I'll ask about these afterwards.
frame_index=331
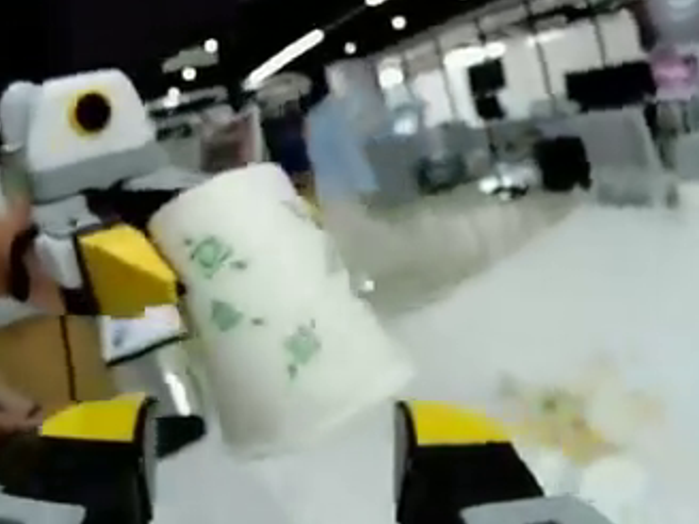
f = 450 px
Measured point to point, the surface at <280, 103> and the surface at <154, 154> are 5.73 m apart.
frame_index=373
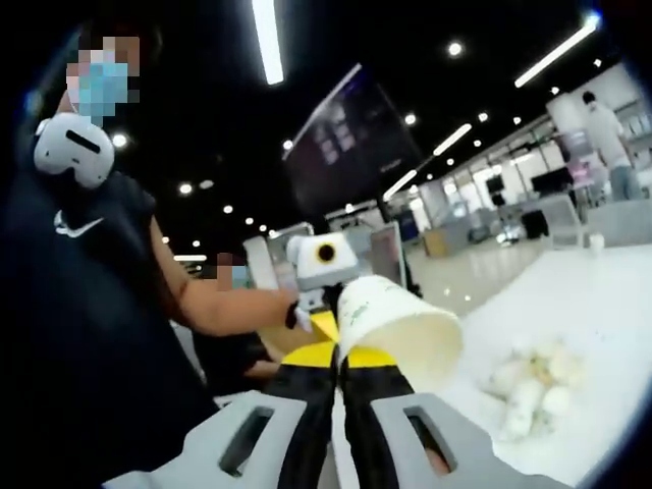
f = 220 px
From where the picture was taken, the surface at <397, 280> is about 0.62 m away.
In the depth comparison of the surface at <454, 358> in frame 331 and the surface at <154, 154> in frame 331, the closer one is the surface at <154, 154> in frame 331.
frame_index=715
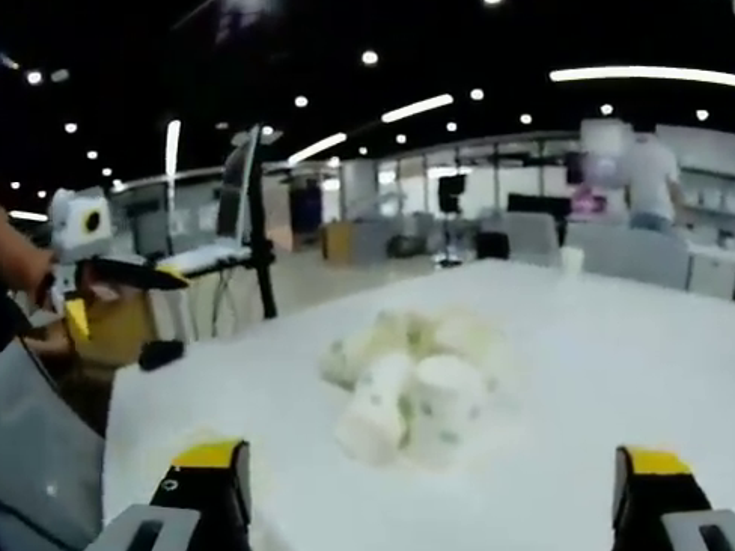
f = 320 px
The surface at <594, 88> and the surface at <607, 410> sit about 4.81 m from each other.
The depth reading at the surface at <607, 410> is 0.24 m.
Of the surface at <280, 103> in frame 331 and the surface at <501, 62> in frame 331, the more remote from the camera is the surface at <280, 103> in frame 331.
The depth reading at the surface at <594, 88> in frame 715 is 3.03 m.
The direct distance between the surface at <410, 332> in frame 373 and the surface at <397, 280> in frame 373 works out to 0.56 m.
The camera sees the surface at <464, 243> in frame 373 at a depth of 4.53 m.
